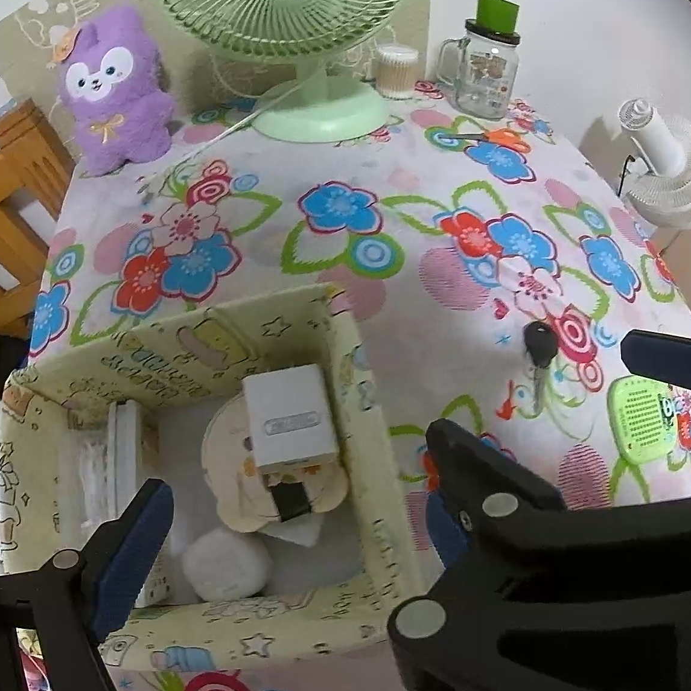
### Pushing the yellow patterned box near [171, 362] from its right side in the image, would it travel toward the edge or the middle of the photo?
The edge

### If this photo were mirrored side-to-side, on which side of centre would the yellow patterned box near [171, 362] be: left or right?
Right

